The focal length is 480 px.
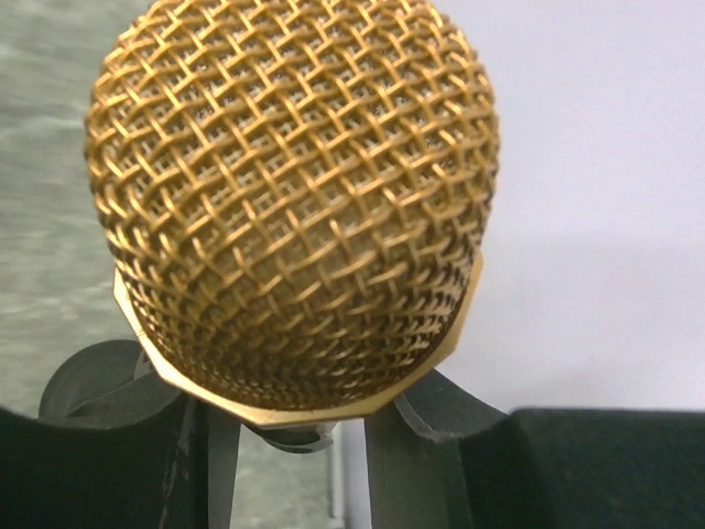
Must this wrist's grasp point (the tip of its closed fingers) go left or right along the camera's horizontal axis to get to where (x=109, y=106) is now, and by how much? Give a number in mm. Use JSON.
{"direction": "left", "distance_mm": 18}

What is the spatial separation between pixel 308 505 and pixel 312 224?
0.484m

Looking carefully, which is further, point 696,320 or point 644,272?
point 644,272

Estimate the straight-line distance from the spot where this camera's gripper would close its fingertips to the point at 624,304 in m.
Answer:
0.227

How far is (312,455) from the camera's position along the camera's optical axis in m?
0.492

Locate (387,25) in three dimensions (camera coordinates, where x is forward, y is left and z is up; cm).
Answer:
(6.4, -0.5, 3.2)

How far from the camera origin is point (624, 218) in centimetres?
29.9

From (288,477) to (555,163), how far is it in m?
0.374

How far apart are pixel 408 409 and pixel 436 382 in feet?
0.050

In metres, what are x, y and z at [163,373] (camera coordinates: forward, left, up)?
(0.076, 0.031, -0.018)

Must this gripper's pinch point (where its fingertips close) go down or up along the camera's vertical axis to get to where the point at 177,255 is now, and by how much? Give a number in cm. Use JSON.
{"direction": "up", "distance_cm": 1.9}

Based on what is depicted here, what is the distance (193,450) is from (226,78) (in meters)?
0.060

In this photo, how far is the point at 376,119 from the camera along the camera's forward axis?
61 mm

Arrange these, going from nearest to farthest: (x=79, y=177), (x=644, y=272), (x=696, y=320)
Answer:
(x=696, y=320)
(x=644, y=272)
(x=79, y=177)

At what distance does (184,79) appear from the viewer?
6.0 cm

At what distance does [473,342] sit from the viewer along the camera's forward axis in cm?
39.7

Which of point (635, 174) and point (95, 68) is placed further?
point (95, 68)

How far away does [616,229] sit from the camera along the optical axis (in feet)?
0.990

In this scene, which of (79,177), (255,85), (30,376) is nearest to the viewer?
(255,85)

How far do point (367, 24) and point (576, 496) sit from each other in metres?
0.058

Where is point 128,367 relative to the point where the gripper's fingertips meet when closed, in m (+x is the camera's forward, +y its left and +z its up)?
(0.248, 0.177, -0.070)

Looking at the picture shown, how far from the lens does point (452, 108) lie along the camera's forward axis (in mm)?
64

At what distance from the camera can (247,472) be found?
1.495ft

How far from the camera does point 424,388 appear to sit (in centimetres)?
8.8

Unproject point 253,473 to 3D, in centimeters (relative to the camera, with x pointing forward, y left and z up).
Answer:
(45.8, 9.6, -20.2)

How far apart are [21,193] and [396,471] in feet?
1.634
